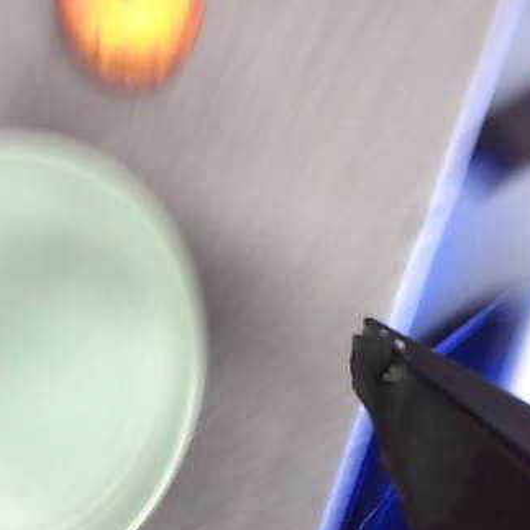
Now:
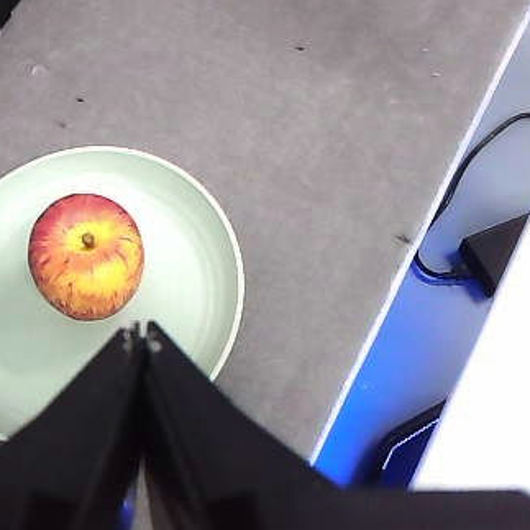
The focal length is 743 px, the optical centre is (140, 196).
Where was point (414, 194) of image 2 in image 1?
[427, 148]
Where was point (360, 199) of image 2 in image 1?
[352, 165]
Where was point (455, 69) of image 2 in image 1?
out of view
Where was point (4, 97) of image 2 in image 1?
out of view
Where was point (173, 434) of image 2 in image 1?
on the gripper
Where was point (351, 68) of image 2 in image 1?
out of view
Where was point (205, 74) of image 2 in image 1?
hidden
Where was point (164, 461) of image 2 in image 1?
on the gripper
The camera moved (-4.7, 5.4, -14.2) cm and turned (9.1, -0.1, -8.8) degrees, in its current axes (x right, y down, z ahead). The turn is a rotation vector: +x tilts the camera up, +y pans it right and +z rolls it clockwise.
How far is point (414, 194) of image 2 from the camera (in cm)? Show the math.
In image 1: (427, 148)
Lens distortion: small
Corrected for the turn = (427, 148) rotated by (-9.1, 0.1, 8.8) degrees = (425, 311)
Disparity in y = 311 - 194 = 117 px
Pixels from centre = 311 - 196 = 115 px
Depth = (focal length * move down - pixels from centre * move ahead) / disparity = (743 * 5.4 - 115 * (-14.2)) / 117 = (4012.2 - (-1633)) / 117 = 5645.2 / 117 = 48.2 cm
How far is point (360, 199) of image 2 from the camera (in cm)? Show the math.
In image 1: (352, 165)
Lens distortion: small
Corrected for the turn = (352, 165) rotated by (-9.1, 0.1, 8.8) degrees = (349, 316)
Disparity in y = 316 - 199 = 117 px
Pixels from centre = 316 - 196 = 120 px
Depth = (focal length * move down - pixels from centre * move ahead) / disparity = (743 * 5.4 - 120 * (-14.2)) / 117 = (4012.2 - (-1704)) / 117 = 5716.2 / 117 = 48.9 cm
